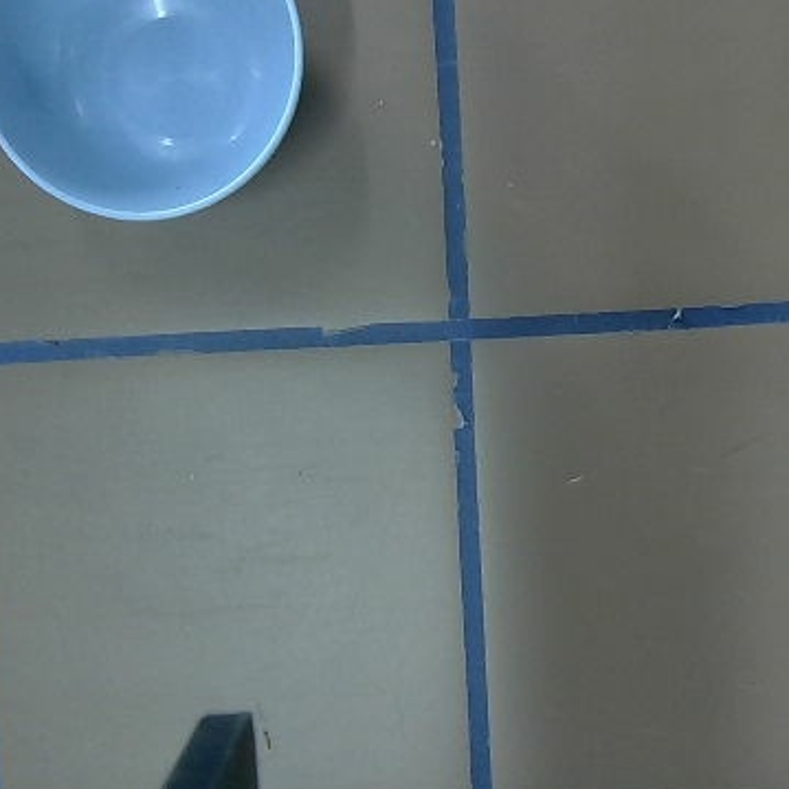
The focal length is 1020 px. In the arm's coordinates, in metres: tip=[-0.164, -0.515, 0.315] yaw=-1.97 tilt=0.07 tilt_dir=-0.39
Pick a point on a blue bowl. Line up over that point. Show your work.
Blue bowl: at (137, 49)
Where the gripper would land: (513, 457)
Error right in the picture ≈ -0.165 m
Error up in the picture ≈ 0.189 m
Picture right, in the arm's axes = (cos(yaw), sin(yaw)) = (cos(-1.97), sin(-1.97)) = (-0.389, -0.921)
Picture up, in the arm's axes = (-sin(yaw), cos(yaw)) = (0.921, -0.389)
Move = error right × picture right + error up × picture up = -0.165 × (-0.389, -0.921) + 0.189 × (0.921, -0.389) = (0.238, 0.078) m
Target = tip + move = (-0.164, -0.515) + (0.238, 0.078) = (0.074, -0.437) m
Distance to move = √(0.238² + 0.078²) = 0.250 m
Lined up before moving (within 0.02 m)? 0.250 ≥ 0.02, so no
